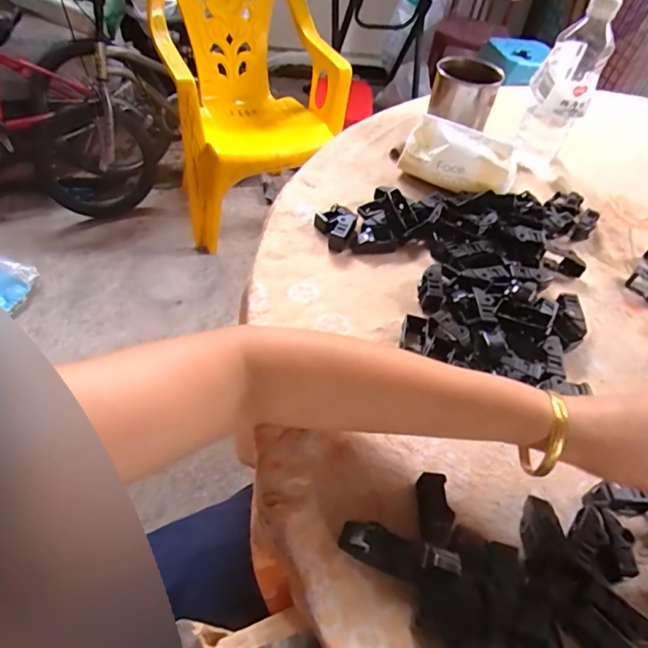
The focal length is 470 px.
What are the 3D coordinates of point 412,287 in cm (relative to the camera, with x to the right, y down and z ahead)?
(9.2, -3.8, 48.4)

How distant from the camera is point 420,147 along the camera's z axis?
0.595m

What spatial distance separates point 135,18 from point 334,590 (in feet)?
6.090

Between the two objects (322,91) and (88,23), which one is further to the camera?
(322,91)

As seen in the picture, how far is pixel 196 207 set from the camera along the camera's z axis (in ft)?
5.066

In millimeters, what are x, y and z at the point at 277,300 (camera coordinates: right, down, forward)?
(-46, -24, 460)

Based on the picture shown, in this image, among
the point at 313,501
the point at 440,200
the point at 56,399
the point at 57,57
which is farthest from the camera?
the point at 57,57

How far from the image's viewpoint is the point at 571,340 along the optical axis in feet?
1.448

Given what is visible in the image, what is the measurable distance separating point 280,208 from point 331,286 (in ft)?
0.435

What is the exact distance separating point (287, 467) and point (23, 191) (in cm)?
150.1

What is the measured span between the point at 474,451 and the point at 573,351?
0.536 ft

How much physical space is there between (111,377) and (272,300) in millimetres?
212

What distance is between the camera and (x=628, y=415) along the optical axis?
28.2 centimetres

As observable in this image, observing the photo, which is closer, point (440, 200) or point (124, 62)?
point (440, 200)

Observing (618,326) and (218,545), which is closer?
(618,326)

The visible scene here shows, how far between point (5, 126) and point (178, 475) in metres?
1.113

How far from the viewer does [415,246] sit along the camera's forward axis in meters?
0.530

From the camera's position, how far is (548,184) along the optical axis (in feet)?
2.112

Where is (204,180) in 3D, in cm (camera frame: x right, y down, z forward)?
(-37.7, -45.3, 145.1)

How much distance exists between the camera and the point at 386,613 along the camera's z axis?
0.305 m

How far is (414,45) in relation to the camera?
223.0 cm

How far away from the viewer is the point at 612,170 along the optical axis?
2.248 feet

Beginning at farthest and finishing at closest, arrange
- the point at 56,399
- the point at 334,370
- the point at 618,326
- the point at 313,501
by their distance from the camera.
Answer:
the point at 618,326 > the point at 313,501 > the point at 334,370 > the point at 56,399
